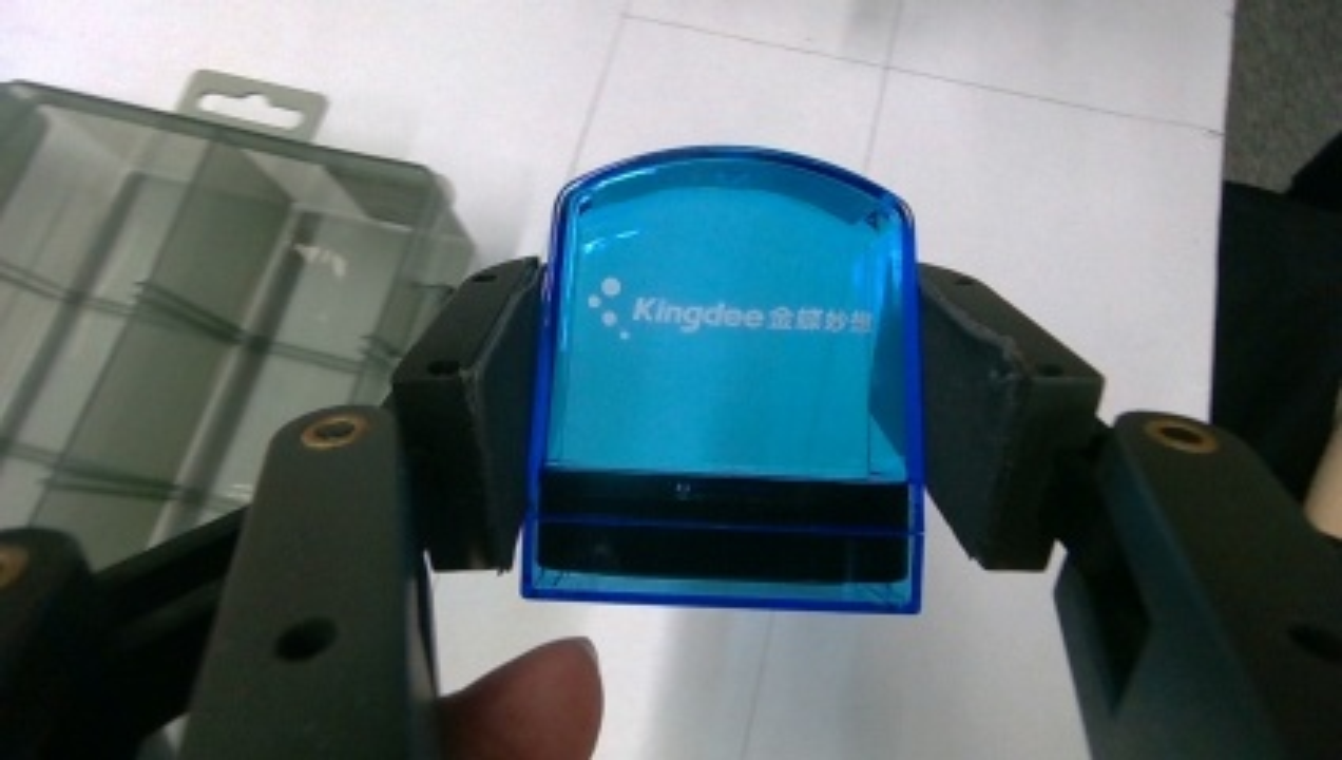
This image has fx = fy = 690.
| width of the translucent blue block in scene | 1.9 inches |
